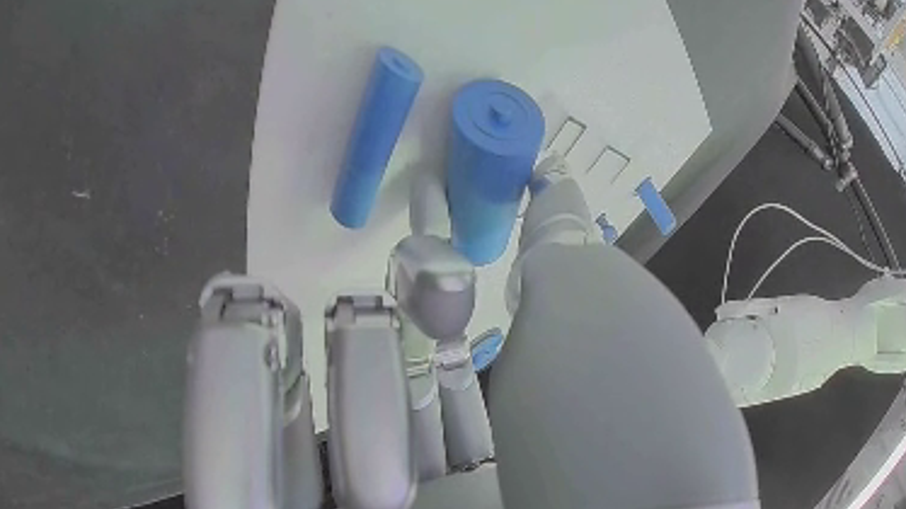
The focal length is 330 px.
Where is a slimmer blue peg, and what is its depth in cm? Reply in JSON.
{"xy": [374, 134], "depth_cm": 8.8}
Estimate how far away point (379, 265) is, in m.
0.16
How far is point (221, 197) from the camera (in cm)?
8.6
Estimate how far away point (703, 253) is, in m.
0.67
